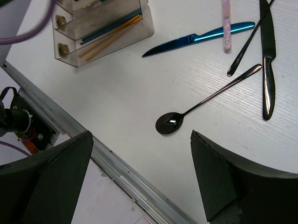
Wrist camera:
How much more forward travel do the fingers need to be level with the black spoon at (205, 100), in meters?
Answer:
That'd be 0.148 m.
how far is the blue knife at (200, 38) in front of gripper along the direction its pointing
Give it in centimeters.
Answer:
The blue knife at (200, 38) is 25.0 cm ahead.
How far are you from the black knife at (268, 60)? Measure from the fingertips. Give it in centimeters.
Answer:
It's 27.0 cm.
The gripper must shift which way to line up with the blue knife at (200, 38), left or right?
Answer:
Right!
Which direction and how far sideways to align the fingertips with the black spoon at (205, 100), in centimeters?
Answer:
Looks like 10.7 cm to the right.
